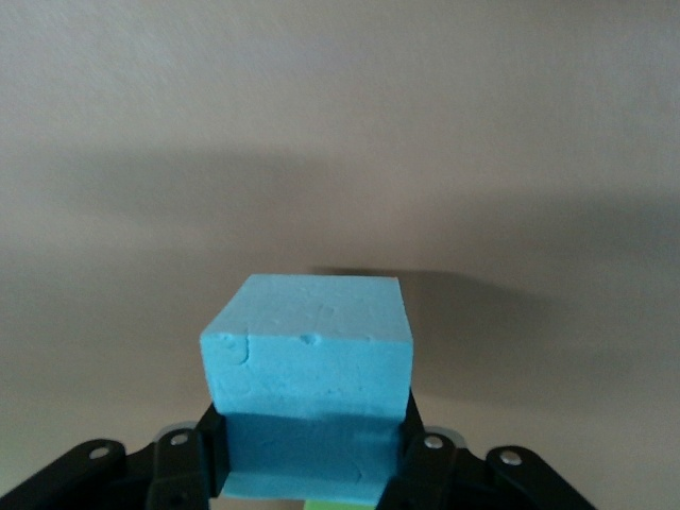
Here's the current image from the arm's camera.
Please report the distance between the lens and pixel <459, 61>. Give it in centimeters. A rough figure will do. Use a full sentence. The distance from the camera to pixel <459, 61> comes out to 17 cm.
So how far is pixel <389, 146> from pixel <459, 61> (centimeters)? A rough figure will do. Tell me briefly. The estimated distance from pixel <459, 61> to pixel <389, 146> is 4 cm.
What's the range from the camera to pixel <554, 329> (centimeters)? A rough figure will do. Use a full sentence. From where the picture was taken, pixel <554, 329> is about 21 cm away.
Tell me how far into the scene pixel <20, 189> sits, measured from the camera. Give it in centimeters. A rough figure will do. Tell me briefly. The distance between the lens and pixel <20, 189> is 21 cm.
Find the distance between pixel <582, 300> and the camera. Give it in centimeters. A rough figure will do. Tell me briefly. Along the camera's viewing axis, pixel <582, 300> is 20 cm out.
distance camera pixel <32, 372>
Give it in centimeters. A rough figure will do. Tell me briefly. The camera depth at pixel <32, 372> is 25 cm.
